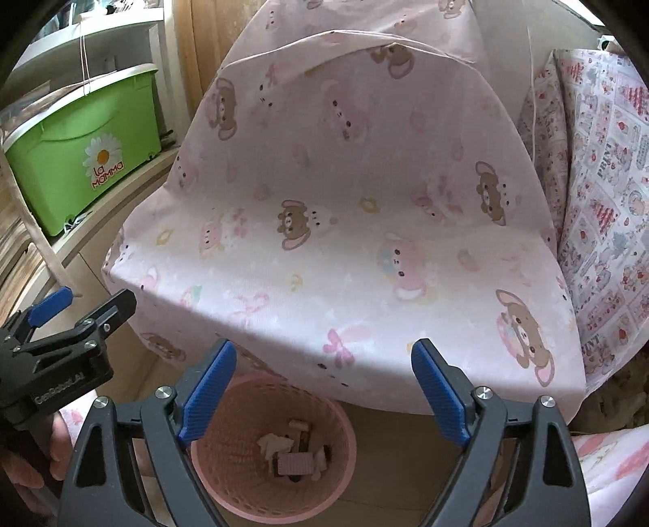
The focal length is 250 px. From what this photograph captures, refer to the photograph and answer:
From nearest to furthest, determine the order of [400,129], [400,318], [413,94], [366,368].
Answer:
1. [366,368]
2. [400,318]
3. [413,94]
4. [400,129]

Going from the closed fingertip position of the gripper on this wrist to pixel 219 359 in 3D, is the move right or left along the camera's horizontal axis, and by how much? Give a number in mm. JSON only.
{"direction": "left", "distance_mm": 44}

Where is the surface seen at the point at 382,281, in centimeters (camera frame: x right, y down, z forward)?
(5.0, 0.8, 20.9)

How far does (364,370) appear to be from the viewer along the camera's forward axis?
15.9 centimetres

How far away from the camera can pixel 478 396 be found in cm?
6.5

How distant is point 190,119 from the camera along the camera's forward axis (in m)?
0.537

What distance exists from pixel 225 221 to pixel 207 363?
0.238 meters

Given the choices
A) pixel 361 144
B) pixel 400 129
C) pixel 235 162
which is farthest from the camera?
pixel 235 162

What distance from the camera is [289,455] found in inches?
16.79

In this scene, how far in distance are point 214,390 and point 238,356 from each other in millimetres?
166

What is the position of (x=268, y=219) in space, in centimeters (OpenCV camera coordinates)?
(-6.5, -6.3, 28.4)

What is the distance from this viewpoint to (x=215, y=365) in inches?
3.44

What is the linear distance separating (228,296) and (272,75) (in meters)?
0.256

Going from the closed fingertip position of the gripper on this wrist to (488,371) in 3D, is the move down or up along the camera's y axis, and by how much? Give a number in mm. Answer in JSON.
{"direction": "down", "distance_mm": 35}

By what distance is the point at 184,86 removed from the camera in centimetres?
51.5

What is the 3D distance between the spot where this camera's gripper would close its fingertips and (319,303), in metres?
0.068

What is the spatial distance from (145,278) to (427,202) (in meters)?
0.349

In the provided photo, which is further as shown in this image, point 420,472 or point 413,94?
point 420,472

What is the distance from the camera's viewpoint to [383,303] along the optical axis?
193 millimetres

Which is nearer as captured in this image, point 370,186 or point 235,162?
point 370,186

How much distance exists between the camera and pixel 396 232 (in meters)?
0.256

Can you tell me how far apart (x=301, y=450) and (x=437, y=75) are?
2.203 ft

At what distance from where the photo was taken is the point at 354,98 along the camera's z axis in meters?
0.227

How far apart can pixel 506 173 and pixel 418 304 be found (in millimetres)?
235

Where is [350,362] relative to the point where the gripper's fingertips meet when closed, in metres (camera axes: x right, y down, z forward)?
(0.017, 0.024, 0.032)

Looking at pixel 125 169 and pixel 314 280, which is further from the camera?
pixel 125 169

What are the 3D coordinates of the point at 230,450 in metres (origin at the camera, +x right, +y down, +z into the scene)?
(-0.173, 0.328, 0.350)
